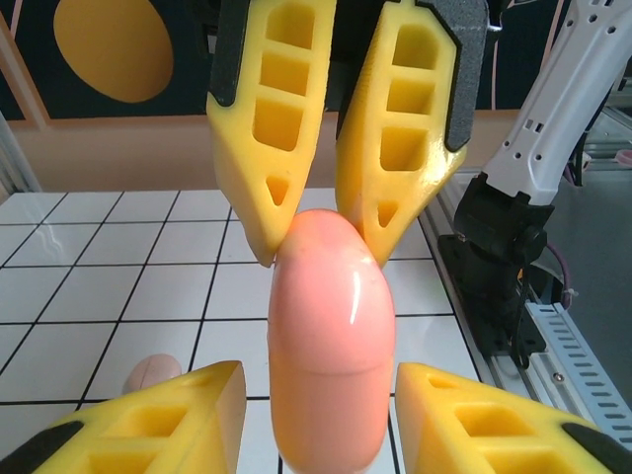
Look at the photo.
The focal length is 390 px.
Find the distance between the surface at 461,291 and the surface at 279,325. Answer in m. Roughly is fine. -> About 0.45 meters.
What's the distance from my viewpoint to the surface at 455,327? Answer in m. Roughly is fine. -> About 0.45 meters.
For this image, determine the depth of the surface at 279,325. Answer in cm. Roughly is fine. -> About 7 centimeters.
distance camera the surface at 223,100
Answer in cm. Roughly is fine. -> About 9 centimeters.
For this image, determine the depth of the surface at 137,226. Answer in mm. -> About 609 millimeters.
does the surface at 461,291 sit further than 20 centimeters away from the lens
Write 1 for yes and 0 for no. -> 1
